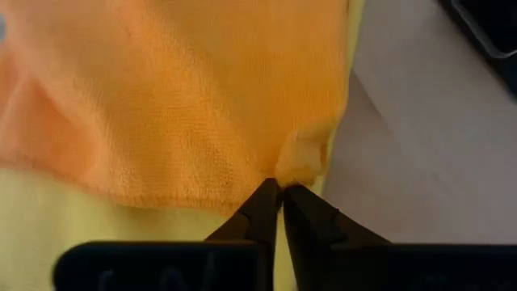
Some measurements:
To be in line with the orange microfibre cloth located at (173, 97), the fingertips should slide 5.5 centimetres to the left.
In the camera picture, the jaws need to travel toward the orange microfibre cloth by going up.
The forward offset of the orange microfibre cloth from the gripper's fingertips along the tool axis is 3.8 centimetres.
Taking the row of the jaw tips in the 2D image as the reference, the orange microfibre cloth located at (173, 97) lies above it.
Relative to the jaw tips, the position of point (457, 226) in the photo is lower.
